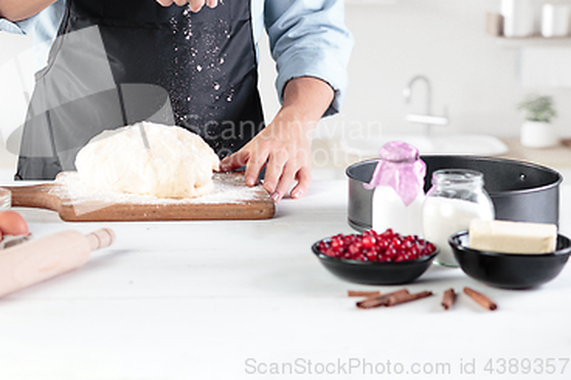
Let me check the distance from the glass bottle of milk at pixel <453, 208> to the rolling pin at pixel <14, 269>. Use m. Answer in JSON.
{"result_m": 0.49}
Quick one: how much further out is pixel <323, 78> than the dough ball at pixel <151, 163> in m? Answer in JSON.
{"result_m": 0.24}
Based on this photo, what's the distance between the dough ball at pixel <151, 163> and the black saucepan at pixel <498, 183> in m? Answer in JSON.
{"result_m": 0.46}
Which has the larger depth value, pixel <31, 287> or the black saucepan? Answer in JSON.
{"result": "black saucepan"}
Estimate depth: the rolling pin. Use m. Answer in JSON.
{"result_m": 1.20}
